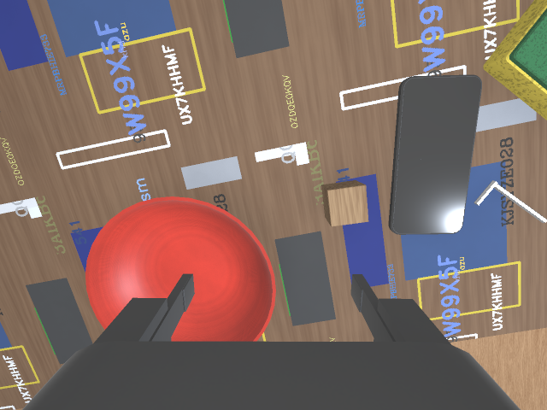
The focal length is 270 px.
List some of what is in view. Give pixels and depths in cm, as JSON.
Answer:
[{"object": "block", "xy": [345, 202], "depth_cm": 23.0}, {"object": "bowl", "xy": [174, 248], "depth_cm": 27.2}, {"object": "hex key", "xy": [510, 197], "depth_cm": 25.5}, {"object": "phone", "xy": [433, 153], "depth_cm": 24.3}]

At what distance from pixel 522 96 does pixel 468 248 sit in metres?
0.145

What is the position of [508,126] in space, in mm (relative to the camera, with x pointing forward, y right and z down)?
(245, 214, -71)

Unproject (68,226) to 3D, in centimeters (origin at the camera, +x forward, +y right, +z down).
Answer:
(27.4, -20.8, 2.2)

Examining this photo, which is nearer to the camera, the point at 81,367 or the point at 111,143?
the point at 81,367

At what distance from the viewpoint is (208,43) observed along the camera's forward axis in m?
0.234

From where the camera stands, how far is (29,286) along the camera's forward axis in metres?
0.289

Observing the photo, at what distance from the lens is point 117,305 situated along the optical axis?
26.4 centimetres

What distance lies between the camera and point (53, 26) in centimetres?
23.4

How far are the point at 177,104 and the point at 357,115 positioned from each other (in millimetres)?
165

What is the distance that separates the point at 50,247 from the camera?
0.279 meters

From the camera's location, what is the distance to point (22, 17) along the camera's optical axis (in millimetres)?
233

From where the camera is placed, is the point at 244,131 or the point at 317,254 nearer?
the point at 244,131

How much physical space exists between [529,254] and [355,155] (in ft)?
0.674

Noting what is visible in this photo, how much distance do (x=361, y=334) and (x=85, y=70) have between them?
1.235 feet

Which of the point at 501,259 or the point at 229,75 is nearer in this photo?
the point at 229,75

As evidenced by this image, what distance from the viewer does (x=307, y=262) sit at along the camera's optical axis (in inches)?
10.92

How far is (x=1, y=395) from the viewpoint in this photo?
322mm
